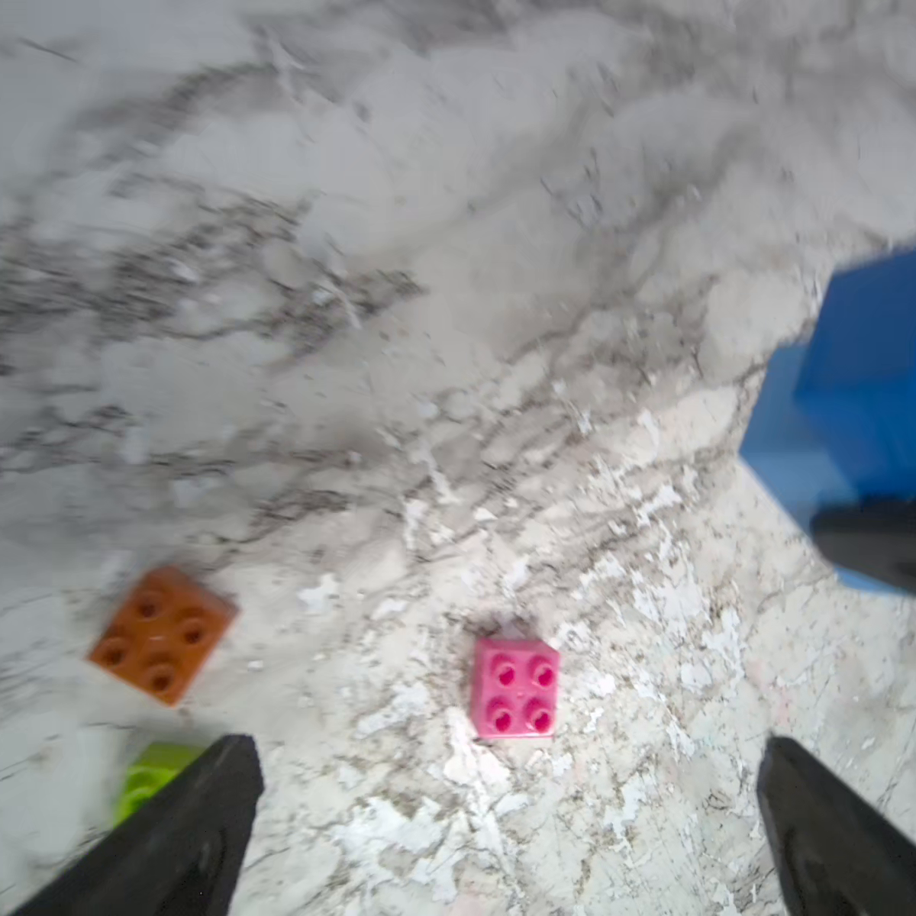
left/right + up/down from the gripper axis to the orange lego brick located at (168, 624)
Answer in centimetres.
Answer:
You'd move 11.1 centimetres left and 3.4 centimetres down.
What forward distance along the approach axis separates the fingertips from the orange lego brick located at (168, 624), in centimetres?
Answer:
Around 6.9 centimetres to go.
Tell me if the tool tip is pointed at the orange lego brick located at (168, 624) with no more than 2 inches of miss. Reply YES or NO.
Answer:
NO.
